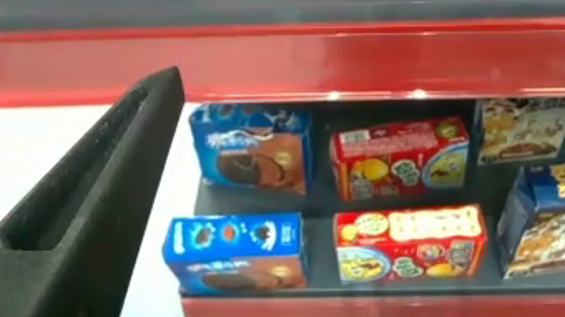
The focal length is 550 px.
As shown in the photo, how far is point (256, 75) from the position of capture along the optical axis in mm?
263

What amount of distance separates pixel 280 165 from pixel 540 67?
39.4 cm

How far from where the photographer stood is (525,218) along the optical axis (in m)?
0.458

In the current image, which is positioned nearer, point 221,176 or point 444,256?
point 444,256

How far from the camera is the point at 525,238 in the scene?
47.6 cm

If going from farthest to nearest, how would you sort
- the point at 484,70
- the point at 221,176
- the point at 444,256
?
the point at 221,176 → the point at 444,256 → the point at 484,70

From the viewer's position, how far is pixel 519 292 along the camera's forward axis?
0.538 meters

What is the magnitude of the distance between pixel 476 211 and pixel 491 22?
30.5cm

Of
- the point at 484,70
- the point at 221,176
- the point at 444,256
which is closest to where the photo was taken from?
the point at 484,70

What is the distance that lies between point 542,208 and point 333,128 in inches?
9.69

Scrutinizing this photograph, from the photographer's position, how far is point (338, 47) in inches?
9.83

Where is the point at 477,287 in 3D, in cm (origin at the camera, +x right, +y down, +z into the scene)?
(19.9, 13.1, 54.0)

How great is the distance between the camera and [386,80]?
256 millimetres

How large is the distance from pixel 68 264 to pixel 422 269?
0.497 metres

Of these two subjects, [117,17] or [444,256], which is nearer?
[117,17]

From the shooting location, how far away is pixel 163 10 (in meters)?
0.264

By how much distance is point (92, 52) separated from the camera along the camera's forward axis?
10.52 inches

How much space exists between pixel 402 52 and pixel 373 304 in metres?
0.371

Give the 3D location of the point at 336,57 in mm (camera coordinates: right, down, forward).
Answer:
(26, -48, 253)

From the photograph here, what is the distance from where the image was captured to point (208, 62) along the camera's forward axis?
262mm

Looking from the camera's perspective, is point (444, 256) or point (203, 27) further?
point (444, 256)

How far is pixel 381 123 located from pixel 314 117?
7.8 centimetres

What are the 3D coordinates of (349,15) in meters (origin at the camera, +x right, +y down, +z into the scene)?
(0.032, -0.068, 0.253)
